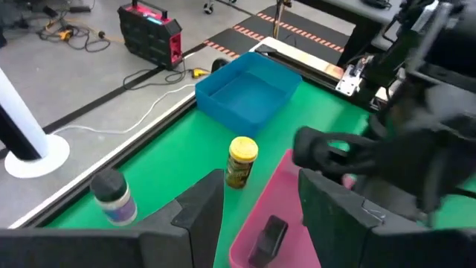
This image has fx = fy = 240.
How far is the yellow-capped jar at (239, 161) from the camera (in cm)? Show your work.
Physical span ~ 4.5 cm
Edge pixels: (228, 159), (252, 165)
Span in the image = sqrt((252 - 228)**2 + (165 - 159)**2) = 25 px
Depth = focal length * physical span / span in the image = 240 * 4.5 / 25 = 43.2 cm
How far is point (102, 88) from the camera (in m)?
1.841
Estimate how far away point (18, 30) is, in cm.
216.0
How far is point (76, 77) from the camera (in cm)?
187.9
